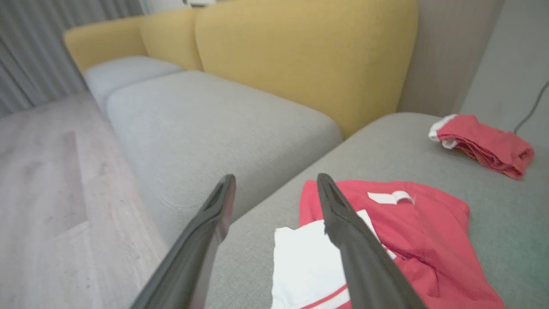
Operator: Which one is more in the foreground, the point at (100, 114) or the point at (247, 169)?
Robot: The point at (247, 169) is closer.
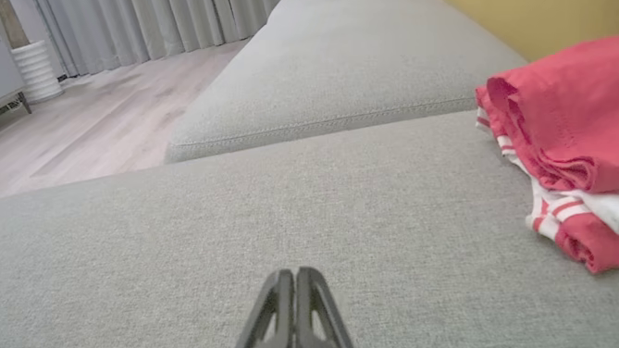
Operator: Which one is more in the foreground, the point at (227, 235) or the point at (369, 276)?
Robot: The point at (369, 276) is closer.
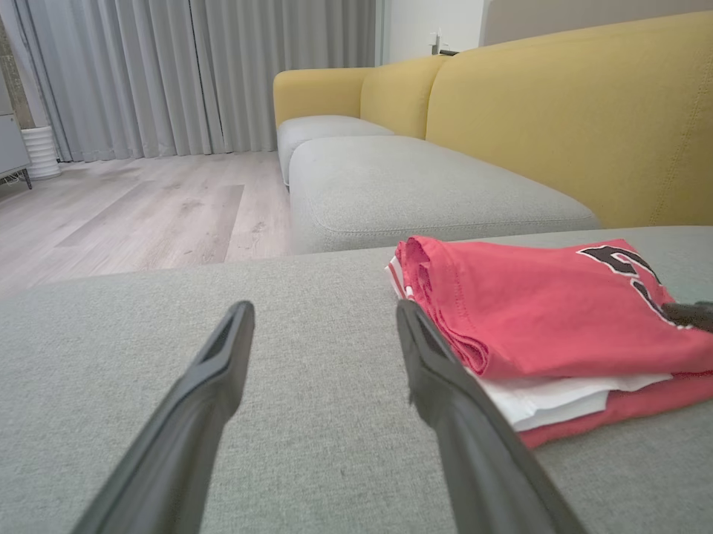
Operator: Which one is more in the foreground, the point at (168, 252) or the point at (264, 50)?
Robot: The point at (168, 252) is closer.
